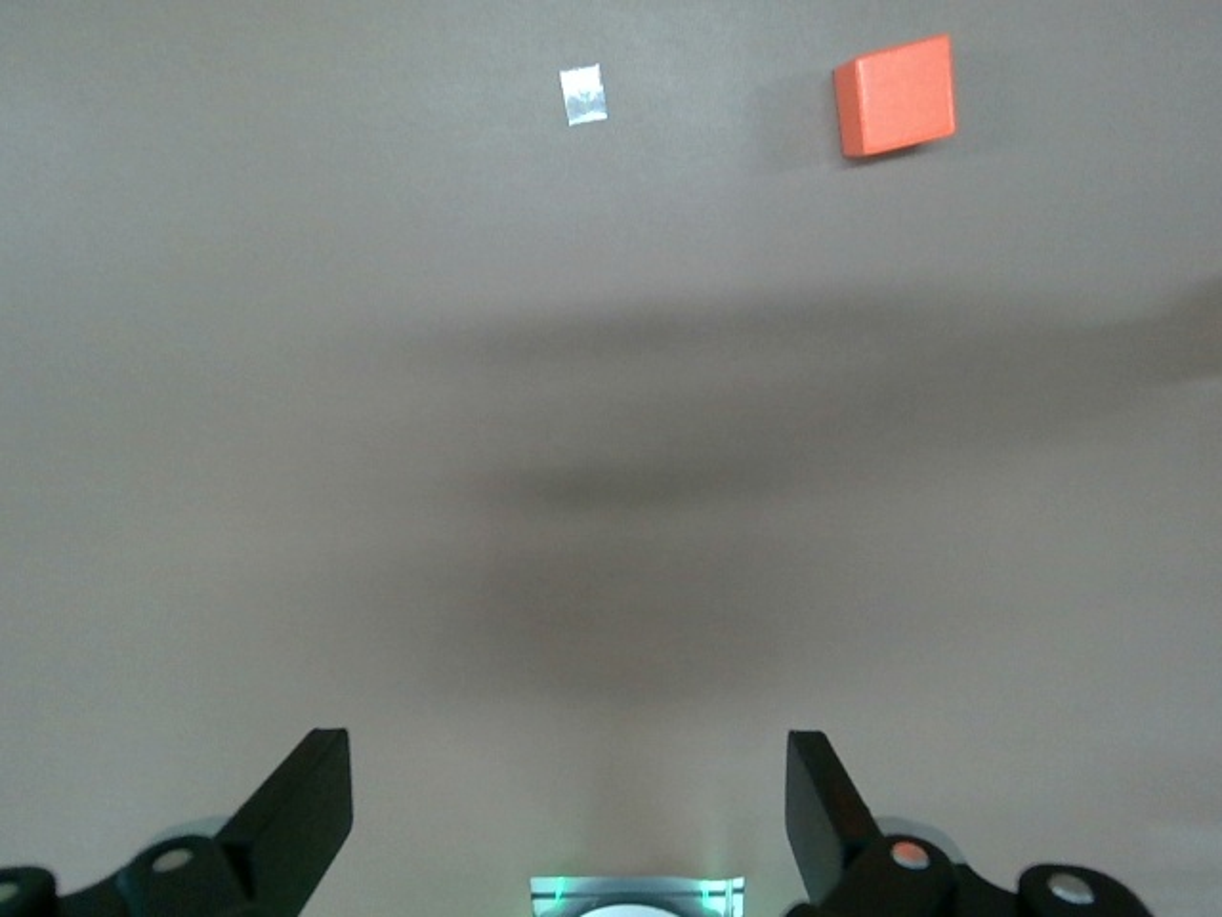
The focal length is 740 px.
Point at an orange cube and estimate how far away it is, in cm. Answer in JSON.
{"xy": [892, 90], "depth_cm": 39.2}
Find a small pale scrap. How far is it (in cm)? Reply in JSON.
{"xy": [583, 81], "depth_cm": 43.8}
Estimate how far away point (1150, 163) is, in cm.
44.4
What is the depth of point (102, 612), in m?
0.58
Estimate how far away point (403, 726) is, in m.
0.61
